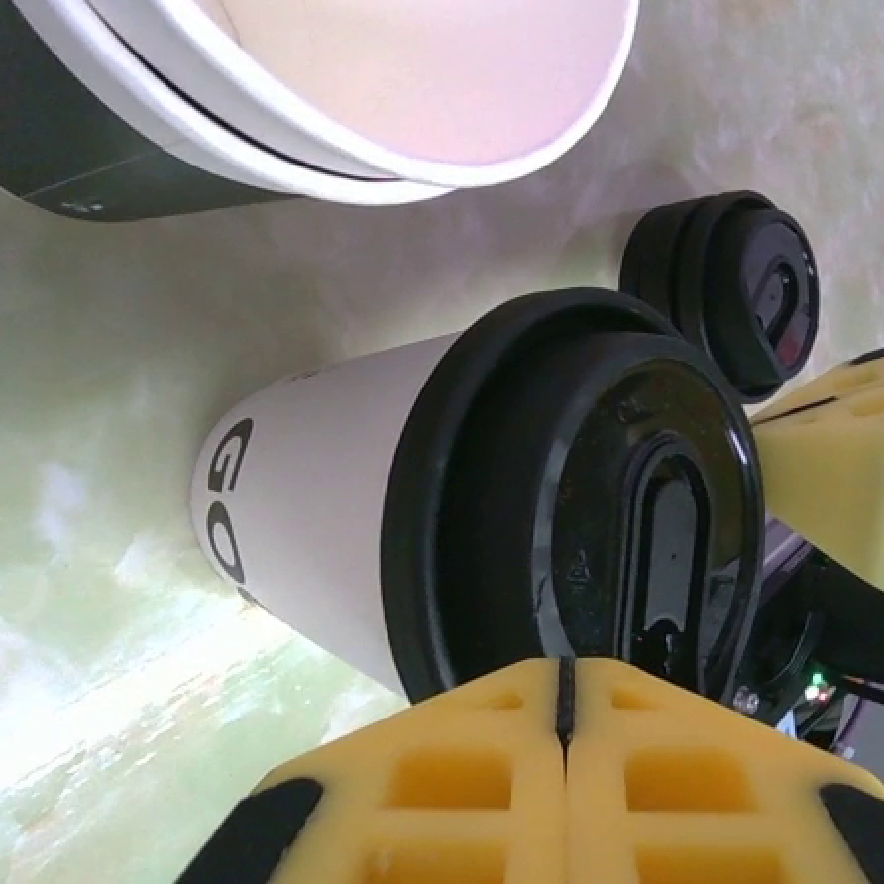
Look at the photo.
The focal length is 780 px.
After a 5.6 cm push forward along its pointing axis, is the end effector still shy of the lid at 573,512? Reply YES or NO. NO.
